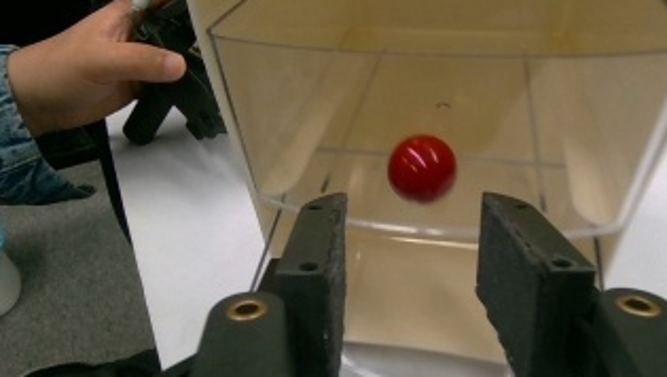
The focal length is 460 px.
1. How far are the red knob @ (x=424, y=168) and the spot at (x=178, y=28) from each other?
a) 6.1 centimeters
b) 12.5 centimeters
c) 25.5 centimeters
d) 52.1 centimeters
c)
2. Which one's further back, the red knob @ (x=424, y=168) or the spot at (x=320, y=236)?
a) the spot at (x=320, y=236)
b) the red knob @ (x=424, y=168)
b)
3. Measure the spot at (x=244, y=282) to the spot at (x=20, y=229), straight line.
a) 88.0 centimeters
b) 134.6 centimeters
b)
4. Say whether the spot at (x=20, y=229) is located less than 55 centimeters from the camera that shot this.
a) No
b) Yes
a)
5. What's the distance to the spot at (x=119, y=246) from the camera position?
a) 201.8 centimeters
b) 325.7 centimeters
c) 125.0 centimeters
c)
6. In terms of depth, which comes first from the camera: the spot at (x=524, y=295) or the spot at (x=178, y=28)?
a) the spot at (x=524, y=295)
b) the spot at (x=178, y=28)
a)
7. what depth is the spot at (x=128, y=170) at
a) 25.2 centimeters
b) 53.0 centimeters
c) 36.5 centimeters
c)
